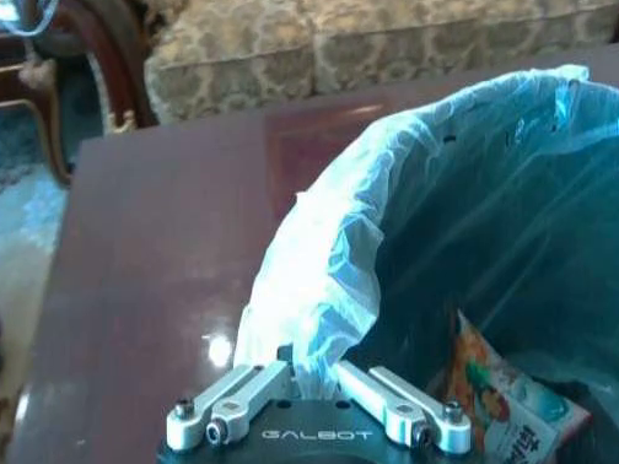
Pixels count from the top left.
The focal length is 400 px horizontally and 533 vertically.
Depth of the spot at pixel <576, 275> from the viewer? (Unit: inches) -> 11.2 inches
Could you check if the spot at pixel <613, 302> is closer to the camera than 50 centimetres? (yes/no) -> yes
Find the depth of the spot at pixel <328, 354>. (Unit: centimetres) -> 17.5 centimetres
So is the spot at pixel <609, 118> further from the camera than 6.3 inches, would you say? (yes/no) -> yes
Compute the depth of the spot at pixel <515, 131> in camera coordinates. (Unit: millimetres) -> 252 millimetres
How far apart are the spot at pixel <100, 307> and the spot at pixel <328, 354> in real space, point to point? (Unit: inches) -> 20.7 inches
